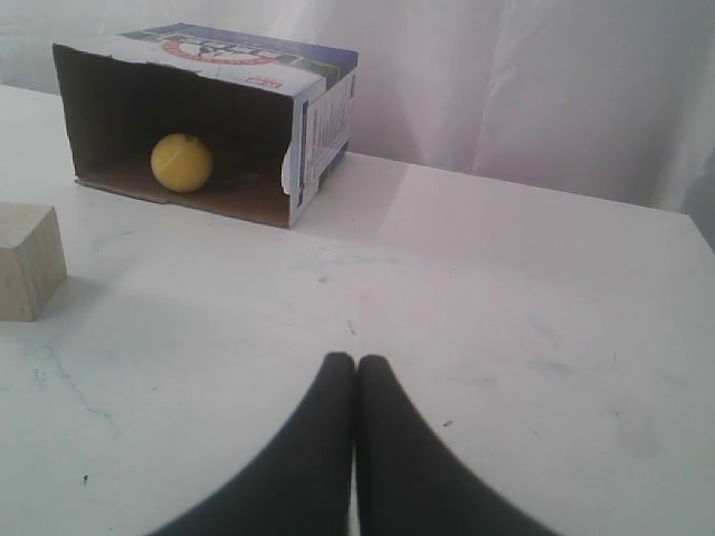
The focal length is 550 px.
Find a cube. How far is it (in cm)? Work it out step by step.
Location: (34, 268)
Endpoints: (33, 206), (33, 319)
Apparent size = 319 - 206 = 113 px
Physical size ≈ 8.2 cm
Depth = focal length · physical size / apparent size = 550 · 8.2 / 113 = 39.9 cm
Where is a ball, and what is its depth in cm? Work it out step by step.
Location: (182, 162)
Endpoints: (151, 163), (211, 163)
Apparent size = 211 - 151 = 60 px
Physical size ≈ 5.8 cm
Depth = focal length · physical size / apparent size = 550 · 5.8 / 60 = 53.2 cm
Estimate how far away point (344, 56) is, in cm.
64.9
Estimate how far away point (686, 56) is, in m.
0.676
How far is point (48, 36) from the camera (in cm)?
89.5
